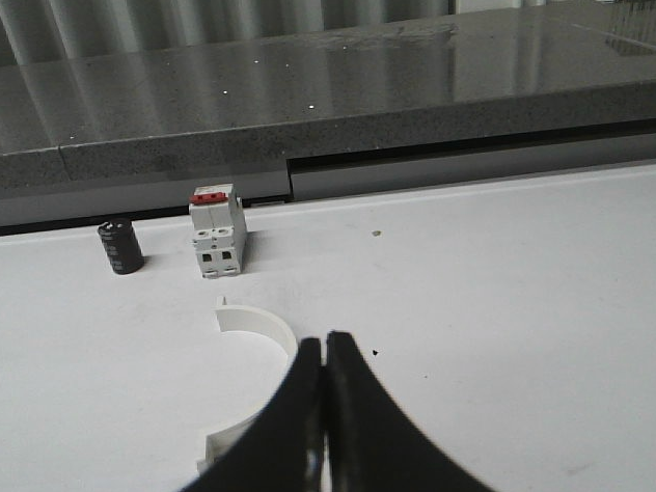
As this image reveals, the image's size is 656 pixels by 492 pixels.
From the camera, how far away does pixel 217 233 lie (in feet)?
1.48

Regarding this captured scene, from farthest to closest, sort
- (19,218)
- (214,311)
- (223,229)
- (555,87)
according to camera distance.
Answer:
1. (19,218)
2. (555,87)
3. (223,229)
4. (214,311)

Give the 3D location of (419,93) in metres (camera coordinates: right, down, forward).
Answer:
(0.102, -0.168, 0.565)

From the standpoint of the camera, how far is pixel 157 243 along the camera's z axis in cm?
53.6

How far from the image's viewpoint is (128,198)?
0.57 metres

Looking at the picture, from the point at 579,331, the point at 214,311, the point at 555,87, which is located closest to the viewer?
the point at 579,331

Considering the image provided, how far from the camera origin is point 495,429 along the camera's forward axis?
303mm

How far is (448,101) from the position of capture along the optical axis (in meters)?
0.53

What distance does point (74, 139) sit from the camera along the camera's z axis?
0.55 metres

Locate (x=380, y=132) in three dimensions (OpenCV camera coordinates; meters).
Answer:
(0.055, -0.119, 0.534)

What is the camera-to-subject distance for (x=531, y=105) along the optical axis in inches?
20.69

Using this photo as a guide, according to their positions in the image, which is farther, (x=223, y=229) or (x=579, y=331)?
(x=223, y=229)

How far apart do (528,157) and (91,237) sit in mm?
495

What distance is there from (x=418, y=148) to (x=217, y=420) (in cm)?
37.5

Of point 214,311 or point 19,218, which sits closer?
point 214,311

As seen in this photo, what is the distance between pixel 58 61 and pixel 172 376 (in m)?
0.88

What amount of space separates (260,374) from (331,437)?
0.27 metres

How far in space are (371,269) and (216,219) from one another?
0.14 meters

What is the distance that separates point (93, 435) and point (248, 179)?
12.50 inches

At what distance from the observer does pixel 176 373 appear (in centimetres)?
37.0

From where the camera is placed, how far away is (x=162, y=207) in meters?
0.58

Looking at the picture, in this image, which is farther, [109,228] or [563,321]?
[109,228]

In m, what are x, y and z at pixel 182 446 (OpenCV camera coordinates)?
(-0.089, 0.122, 0.315)
